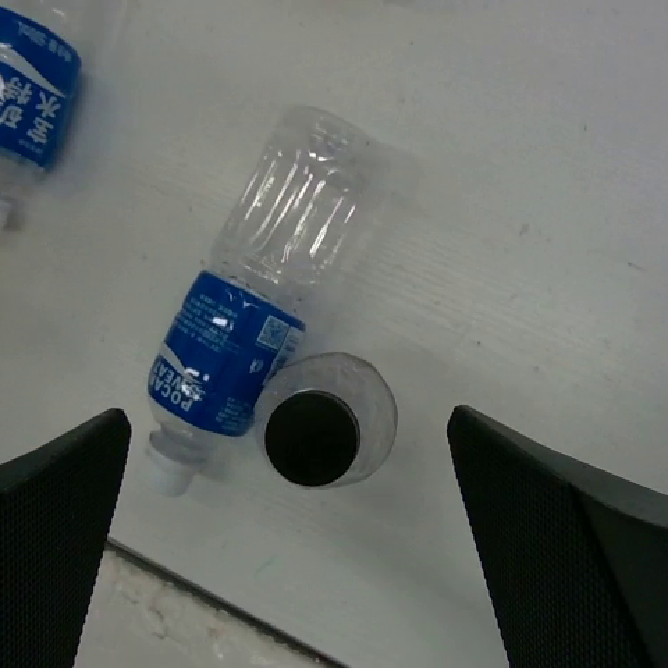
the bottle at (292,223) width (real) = 5.9 cm
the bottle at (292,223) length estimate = 23.2 cm
